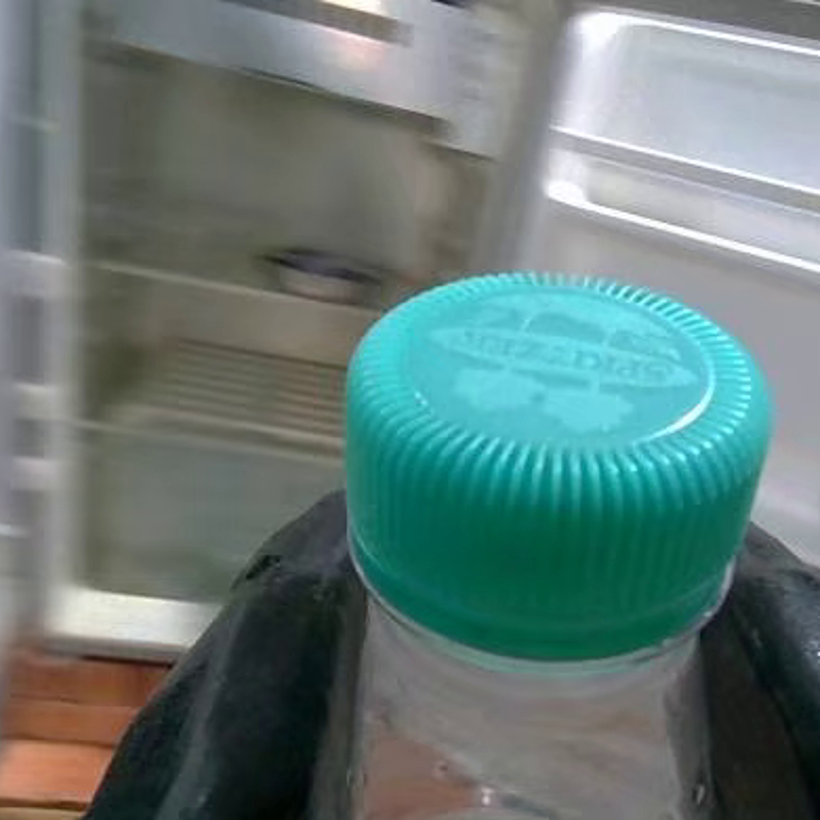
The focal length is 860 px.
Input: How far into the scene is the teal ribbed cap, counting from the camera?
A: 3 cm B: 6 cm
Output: B
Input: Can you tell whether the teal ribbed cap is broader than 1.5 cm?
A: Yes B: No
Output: A
